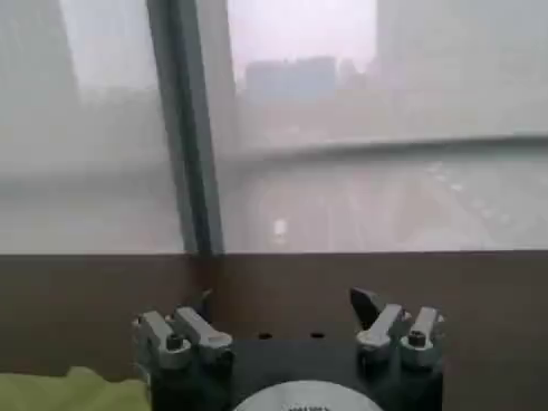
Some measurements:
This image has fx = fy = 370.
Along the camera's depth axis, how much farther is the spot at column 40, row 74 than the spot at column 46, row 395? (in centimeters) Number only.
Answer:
41.6
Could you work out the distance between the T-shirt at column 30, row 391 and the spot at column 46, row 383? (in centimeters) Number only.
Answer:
1.4
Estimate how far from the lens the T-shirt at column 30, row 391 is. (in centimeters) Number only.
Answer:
35.8
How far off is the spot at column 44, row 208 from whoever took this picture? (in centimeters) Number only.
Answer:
85.9
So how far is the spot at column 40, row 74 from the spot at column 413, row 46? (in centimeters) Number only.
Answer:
76.5
